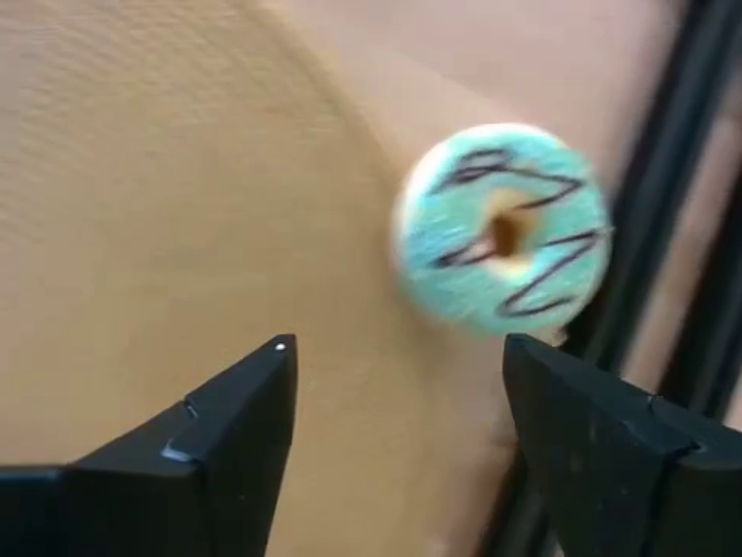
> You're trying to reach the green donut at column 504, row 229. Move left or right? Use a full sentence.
To reach the green donut at column 504, row 229, the hand has to go right.
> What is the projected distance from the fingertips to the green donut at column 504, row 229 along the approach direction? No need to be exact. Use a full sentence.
Ignoring sideways offset, the green donut at column 504, row 229 is ahead of the fingertips along the gripper's axis by 11 centimeters.
